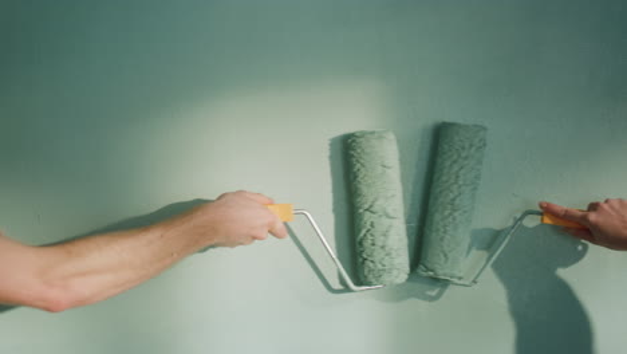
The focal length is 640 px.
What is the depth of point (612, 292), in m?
1.032
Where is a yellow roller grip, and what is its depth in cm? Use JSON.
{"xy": [559, 221], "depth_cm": 95.6}
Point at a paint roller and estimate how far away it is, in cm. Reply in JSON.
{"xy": [460, 207], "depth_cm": 95.9}
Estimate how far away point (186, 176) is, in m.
0.970
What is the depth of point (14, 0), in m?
0.928
